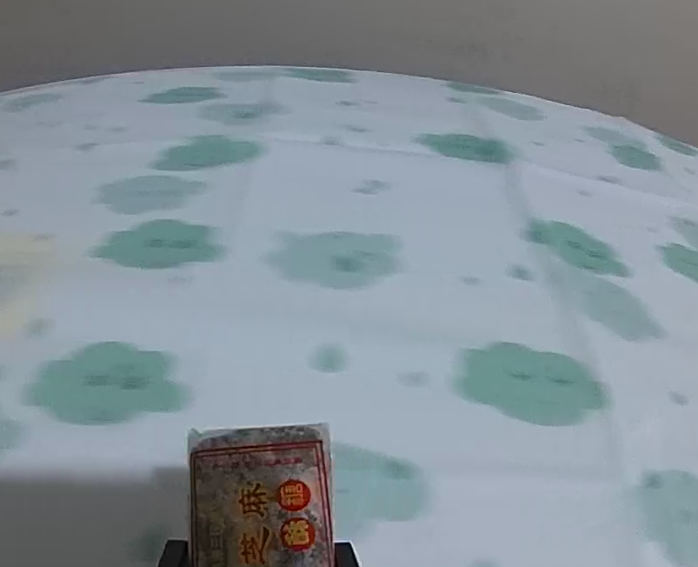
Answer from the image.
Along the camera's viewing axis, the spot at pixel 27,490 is 156 mm out.
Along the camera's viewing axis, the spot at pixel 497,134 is 402 mm out.
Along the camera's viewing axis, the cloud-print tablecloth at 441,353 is 224 mm out.
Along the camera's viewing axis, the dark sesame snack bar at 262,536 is 97 mm out.
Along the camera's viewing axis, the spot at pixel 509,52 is 996 mm out.
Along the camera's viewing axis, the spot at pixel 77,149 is 345 mm out.
